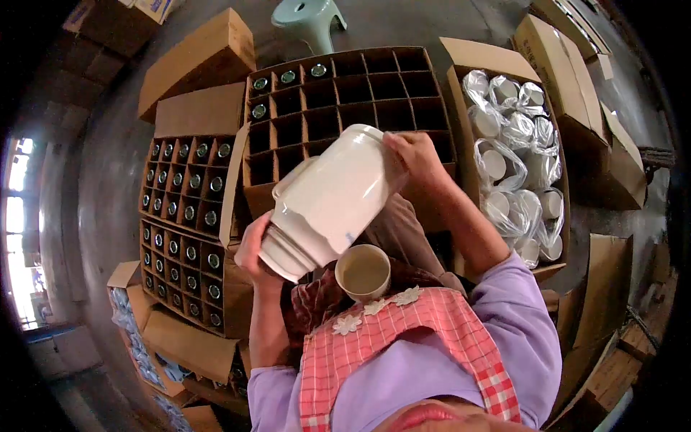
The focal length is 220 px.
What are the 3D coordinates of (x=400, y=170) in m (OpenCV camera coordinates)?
(0.095, -0.077, 0.349)

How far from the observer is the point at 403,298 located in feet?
0.957

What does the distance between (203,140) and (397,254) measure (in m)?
0.772

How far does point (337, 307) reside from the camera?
43.7 cm

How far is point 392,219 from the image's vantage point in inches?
16.11

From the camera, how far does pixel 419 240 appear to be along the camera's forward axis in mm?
415

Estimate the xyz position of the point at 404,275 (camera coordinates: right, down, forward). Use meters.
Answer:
(0.121, 0.112, 0.409)

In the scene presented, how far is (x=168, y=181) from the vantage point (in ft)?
2.292

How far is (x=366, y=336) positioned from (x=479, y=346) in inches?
5.56

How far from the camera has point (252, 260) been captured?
28.1cm

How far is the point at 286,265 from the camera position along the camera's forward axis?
11.41 inches

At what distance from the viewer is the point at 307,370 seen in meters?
0.228

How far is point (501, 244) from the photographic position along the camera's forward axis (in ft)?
0.954

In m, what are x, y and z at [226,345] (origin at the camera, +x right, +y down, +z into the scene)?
(-0.411, 0.454, 0.624)

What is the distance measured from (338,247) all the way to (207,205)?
2.006 ft
